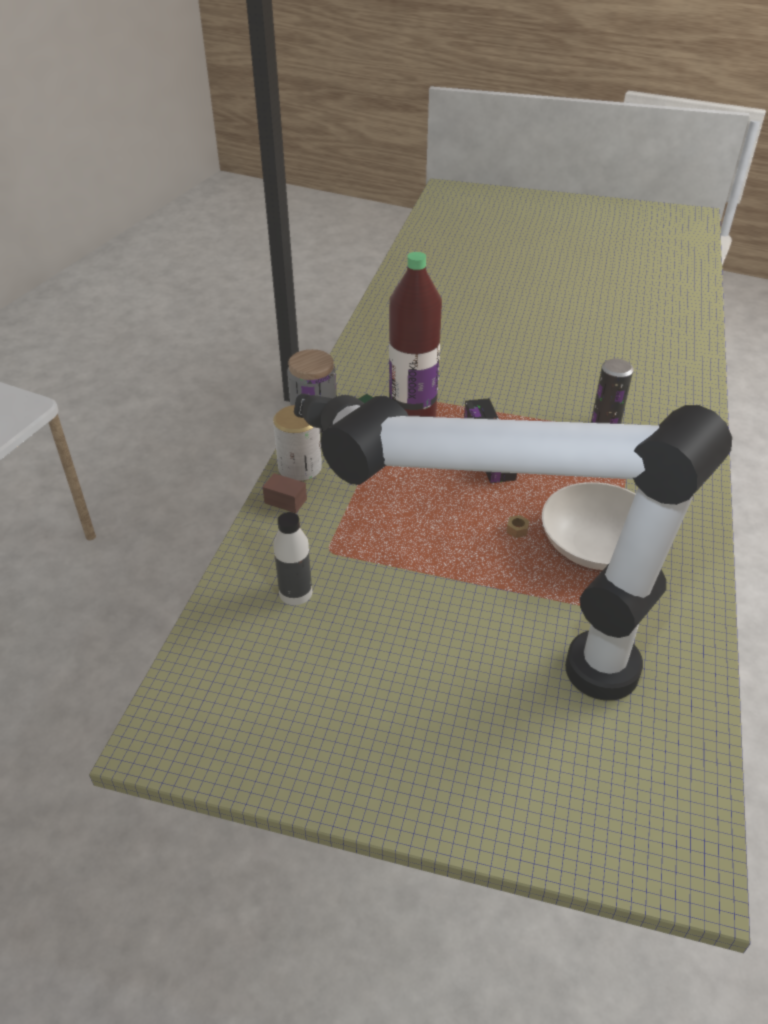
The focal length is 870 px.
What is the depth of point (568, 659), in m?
1.156
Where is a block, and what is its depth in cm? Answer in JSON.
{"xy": [284, 493], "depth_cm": 139.0}
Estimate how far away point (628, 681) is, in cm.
112.4
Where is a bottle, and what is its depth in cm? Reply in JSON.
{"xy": [292, 560], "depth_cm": 120.2}
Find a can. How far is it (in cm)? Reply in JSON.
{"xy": [612, 391], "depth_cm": 148.7}
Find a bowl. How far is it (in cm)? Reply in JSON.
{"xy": [587, 521], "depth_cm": 138.6}
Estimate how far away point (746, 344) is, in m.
3.231
